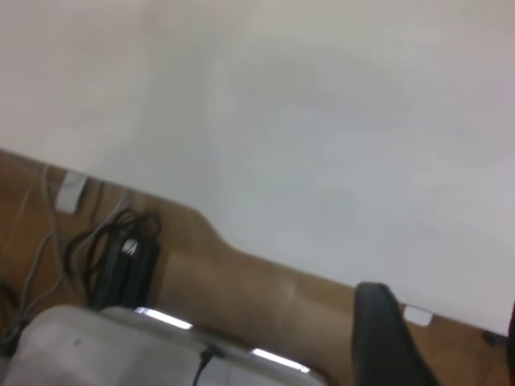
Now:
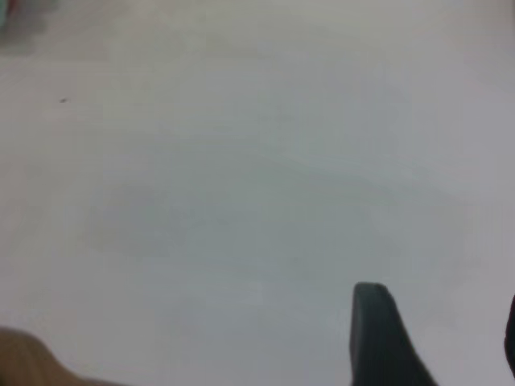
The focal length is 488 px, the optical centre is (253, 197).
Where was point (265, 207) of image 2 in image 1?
[435, 89]
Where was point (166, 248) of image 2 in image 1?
[320, 134]
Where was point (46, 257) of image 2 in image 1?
[203, 139]
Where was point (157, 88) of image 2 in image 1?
out of view
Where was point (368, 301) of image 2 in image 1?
on the gripper
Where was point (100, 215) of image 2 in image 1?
[252, 95]
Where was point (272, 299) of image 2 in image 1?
[435, 196]
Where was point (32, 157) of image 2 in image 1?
[184, 30]
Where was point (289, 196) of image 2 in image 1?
[467, 76]
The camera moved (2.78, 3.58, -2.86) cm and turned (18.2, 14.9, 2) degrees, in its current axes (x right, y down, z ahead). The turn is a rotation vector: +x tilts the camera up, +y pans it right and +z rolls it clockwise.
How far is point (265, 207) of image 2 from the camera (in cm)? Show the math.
Same point in image 1: (435, 89)
Lens distortion: small
Corrected for the turn = (435, 89) rotated by (-18.2, -14.9, -2) degrees = (297, 245)
Disparity in y = 245 - 207 = 38 px
Pixels from centre = 245 - 197 = 48 px
Depth = (focal length · move down - pixels from centre · move ahead) / disparity = (488 · 3.58 - 48 · (-2.86)) / 38 = (1747.04 - (-137.28)) / 38 = 1884.32 / 38 = 49.6 cm
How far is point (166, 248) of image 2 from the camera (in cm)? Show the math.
Same point in image 1: (320, 134)
Lens distortion: small
Corrected for the turn = (320, 134) rotated by (-18.2, -14.9, -2) degrees = (192, 291)
Disparity in y = 291 - 248 = 43 px
Pixels from centre = 291 - 197 = 94 px
Depth = (focal length · move down - pixels from centre · move ahead) / disparity = (488 · 3.58 - 94 · (-2.86)) / 43 = (1747.04 - (-268.84)) / 43 = 2015.88 / 43 = 46.9 cm
